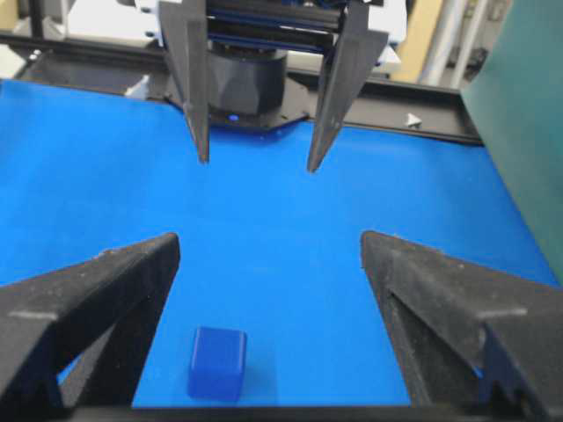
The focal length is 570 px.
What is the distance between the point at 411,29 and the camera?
2.235m

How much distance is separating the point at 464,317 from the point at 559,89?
26.04 inches

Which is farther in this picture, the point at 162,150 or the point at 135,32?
the point at 135,32

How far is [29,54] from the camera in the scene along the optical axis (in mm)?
816

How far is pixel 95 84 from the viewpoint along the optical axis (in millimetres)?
781

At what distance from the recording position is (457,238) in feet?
2.088

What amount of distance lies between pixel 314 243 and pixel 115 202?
209 mm

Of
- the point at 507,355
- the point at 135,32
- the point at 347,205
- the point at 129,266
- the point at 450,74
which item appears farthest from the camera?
the point at 450,74

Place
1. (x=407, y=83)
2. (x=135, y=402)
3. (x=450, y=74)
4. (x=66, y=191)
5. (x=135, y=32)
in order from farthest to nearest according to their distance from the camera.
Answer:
1. (x=450, y=74)
2. (x=135, y=32)
3. (x=407, y=83)
4. (x=66, y=191)
5. (x=135, y=402)

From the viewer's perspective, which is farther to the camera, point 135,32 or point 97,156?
point 135,32

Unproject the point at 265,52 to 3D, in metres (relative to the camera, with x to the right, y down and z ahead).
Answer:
(-0.017, -0.214, 0.736)

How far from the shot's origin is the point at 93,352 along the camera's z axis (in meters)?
0.125

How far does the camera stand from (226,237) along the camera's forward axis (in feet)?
1.900

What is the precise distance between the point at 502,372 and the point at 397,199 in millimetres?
599

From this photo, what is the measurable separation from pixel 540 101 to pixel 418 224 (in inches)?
9.08

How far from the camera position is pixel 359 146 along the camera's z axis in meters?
0.751

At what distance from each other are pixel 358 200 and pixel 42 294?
0.581 meters

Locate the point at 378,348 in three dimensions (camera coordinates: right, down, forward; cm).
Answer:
(8.8, 11.3, 50.1)

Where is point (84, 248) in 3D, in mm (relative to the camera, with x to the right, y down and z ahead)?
(-179, 27, 528)

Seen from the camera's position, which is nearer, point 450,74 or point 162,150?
point 162,150

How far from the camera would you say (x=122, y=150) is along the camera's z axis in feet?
2.175

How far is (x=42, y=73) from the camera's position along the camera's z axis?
2.551 feet

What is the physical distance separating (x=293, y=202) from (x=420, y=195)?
0.161m
